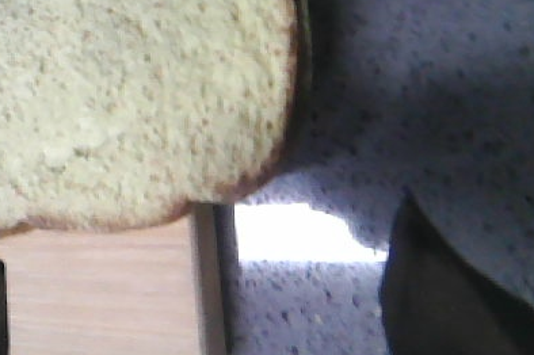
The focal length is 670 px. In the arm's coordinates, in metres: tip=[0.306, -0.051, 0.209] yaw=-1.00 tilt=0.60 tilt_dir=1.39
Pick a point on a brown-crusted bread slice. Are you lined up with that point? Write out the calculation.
Brown-crusted bread slice: at (100, 16)
Where the gripper would land if lowered straight down: (336, 214)
Offset right in the image ≈ -0.061 m
Offset up in the image ≈ 0.062 m
Image right, in the arm's axes = (cos(yaw), sin(yaw)) = (cos(-1.00), sin(-1.00)) = (0.540, -0.841)
Image up, in the arm's axes = (-sin(yaw), cos(yaw)) = (0.841, 0.540)
Move = offset right × image right + offset up × image up = -0.061 × (0.540, -0.841) + 0.062 × (0.841, 0.540) = (0.019, 0.085) m
Target = tip + move = (0.306, -0.051) + (0.019, 0.085) = (0.325, 0.034) m
Length of the move = √(0.019² + 0.085²) = 0.087 m
Lined up (within 0.02 m)? 0.087 ≥ 0.02, so no
